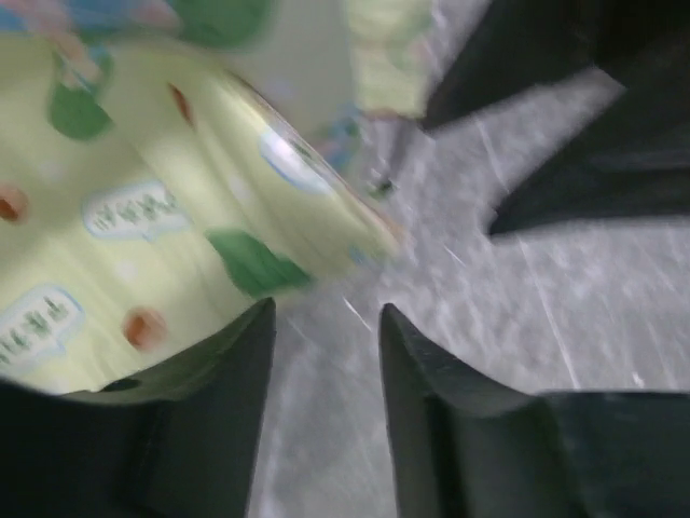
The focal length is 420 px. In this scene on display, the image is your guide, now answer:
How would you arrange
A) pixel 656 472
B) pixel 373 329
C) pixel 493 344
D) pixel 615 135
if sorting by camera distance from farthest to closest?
pixel 493 344 > pixel 373 329 > pixel 615 135 > pixel 656 472

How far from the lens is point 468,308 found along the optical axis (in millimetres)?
308

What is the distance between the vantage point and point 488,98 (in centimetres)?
17.5

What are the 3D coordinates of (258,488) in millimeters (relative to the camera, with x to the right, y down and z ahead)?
(-46, 121, 224)

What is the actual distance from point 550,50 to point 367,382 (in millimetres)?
198

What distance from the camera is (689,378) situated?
411mm

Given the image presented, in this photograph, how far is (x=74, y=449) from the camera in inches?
1.82

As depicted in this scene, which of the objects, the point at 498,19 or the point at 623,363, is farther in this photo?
the point at 623,363

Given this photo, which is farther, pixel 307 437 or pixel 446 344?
pixel 446 344

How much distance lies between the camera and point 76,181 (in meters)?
0.180

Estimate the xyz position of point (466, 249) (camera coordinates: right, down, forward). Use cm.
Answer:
(9.3, -0.9, 31.8)

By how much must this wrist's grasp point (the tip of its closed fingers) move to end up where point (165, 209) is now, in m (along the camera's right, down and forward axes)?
(-0.070, -0.040, 0.031)

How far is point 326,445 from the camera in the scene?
0.244m

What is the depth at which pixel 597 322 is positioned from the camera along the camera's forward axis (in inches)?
14.49

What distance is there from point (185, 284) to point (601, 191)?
6.42 inches

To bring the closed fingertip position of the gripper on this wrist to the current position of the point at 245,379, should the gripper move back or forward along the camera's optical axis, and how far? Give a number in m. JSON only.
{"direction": "back", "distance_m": 0.041}

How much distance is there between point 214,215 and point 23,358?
3.87 inches

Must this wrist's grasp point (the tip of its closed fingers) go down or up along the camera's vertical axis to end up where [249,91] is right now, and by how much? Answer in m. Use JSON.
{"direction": "up", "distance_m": 0.064}

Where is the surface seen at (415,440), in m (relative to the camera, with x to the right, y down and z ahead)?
(0.014, 0.034, 0.079)

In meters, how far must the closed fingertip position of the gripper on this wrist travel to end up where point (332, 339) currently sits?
0.113

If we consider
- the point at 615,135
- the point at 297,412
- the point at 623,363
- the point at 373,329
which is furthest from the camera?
the point at 623,363

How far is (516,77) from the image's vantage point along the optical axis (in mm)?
171

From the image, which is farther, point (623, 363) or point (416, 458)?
point (623, 363)

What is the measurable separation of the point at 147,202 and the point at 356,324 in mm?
142

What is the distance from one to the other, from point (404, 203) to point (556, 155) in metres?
0.183

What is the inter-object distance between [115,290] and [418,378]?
15.2 centimetres

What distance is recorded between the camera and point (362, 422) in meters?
0.256
